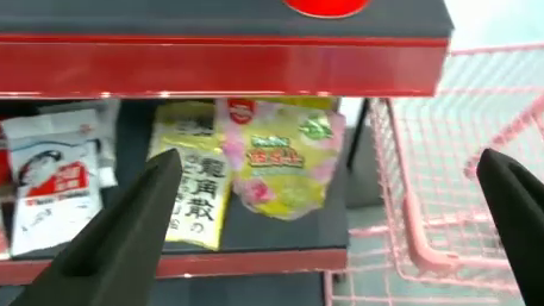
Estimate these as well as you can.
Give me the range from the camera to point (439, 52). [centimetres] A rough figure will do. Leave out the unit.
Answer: 26
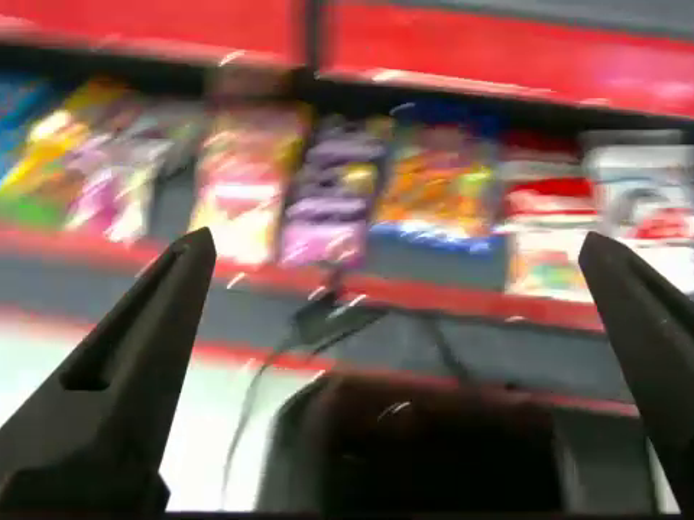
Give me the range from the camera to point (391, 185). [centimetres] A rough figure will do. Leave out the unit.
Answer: 66
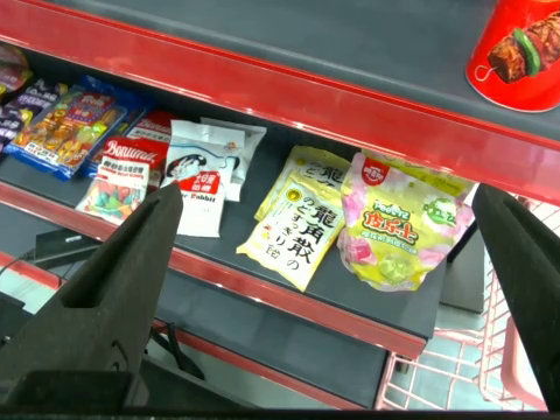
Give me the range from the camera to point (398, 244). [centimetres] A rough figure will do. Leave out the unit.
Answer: 53
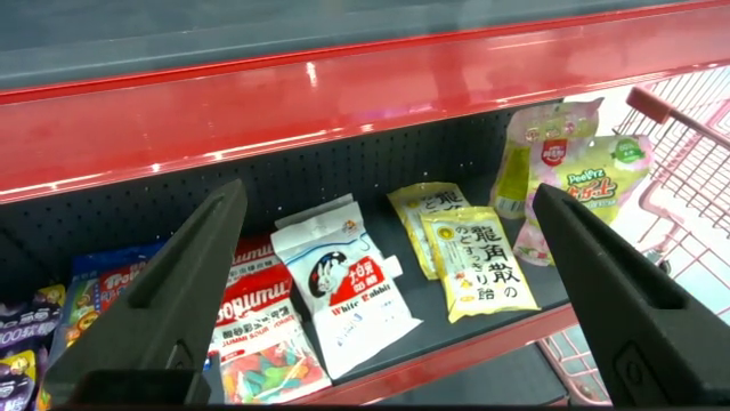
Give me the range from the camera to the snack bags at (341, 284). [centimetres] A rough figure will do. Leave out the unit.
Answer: 52
